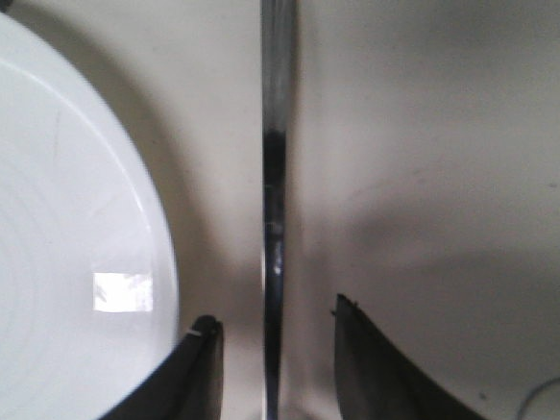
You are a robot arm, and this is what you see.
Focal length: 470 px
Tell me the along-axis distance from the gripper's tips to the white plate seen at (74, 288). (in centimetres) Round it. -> Approximately 3 cm.
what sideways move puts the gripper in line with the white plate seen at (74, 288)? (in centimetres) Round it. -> That's 6 cm to the left.
